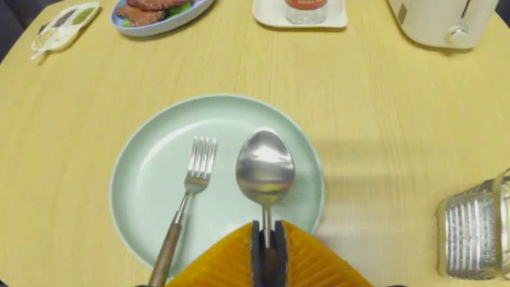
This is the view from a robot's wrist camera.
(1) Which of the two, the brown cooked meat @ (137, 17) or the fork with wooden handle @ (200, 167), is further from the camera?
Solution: the brown cooked meat
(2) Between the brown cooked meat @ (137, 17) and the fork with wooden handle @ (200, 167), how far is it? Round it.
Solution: approximately 12 inches
